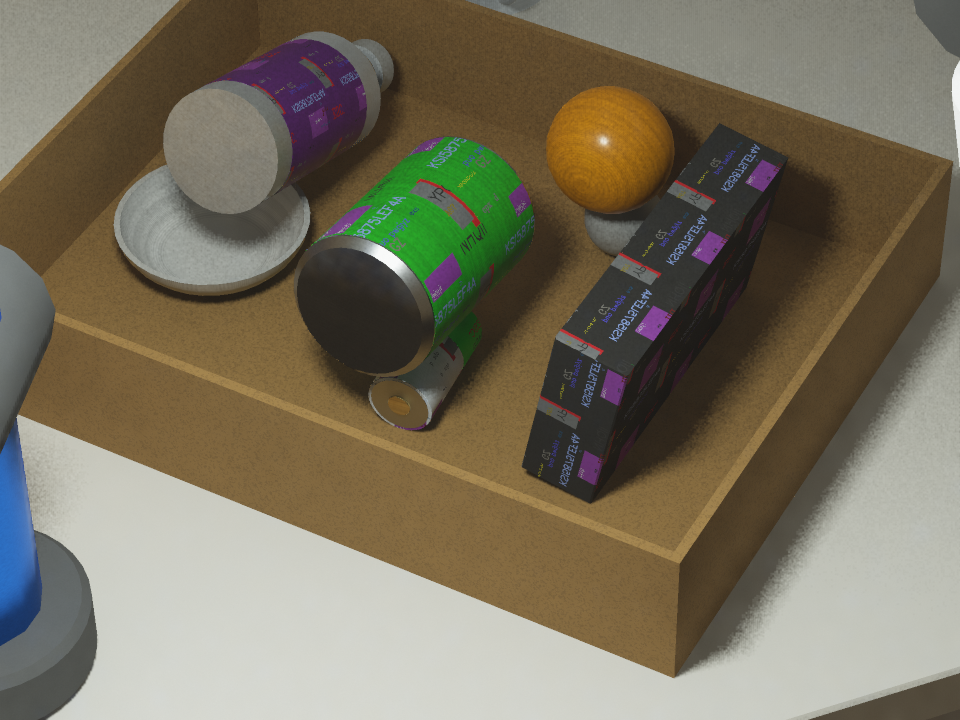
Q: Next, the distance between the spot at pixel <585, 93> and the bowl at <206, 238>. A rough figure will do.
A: They're about 0.2 metres apart.
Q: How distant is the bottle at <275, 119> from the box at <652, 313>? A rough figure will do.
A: I'd say 0.2 metres.
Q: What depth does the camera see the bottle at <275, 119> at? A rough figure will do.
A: Roughly 1.6 metres.
